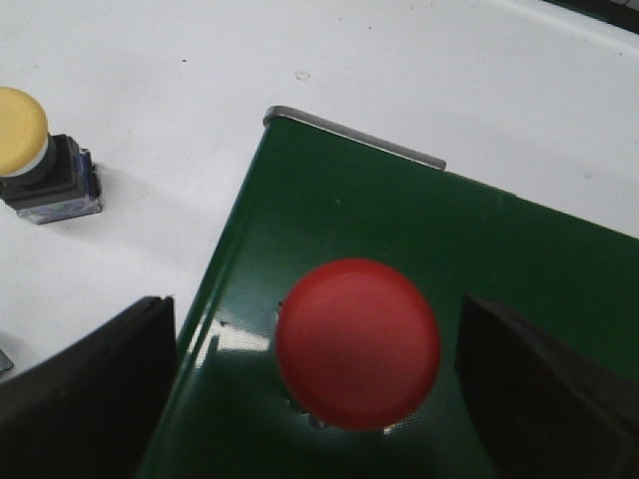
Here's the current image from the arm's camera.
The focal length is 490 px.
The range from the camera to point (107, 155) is 27.2 centimetres.
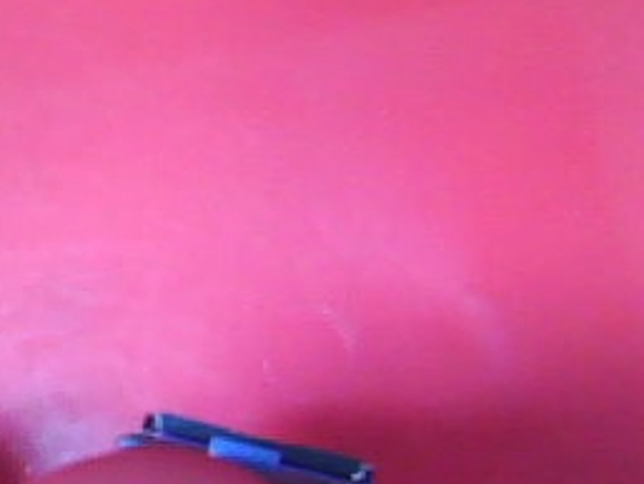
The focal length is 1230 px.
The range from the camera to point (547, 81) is 22.8 centimetres.
